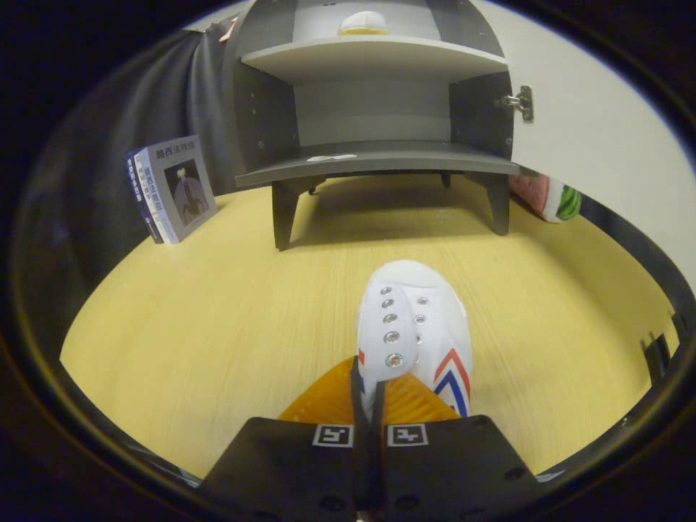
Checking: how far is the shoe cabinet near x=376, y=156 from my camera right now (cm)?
Looks like 24.0 centimeters.

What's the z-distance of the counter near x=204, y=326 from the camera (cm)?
About 22.5 centimeters.

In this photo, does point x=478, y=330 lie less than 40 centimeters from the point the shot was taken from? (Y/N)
Y

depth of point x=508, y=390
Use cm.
Approximately 12.9 centimeters.

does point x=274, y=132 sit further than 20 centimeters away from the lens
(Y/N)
Y

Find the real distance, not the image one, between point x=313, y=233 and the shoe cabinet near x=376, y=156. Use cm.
They're about 17.2 centimeters apart.

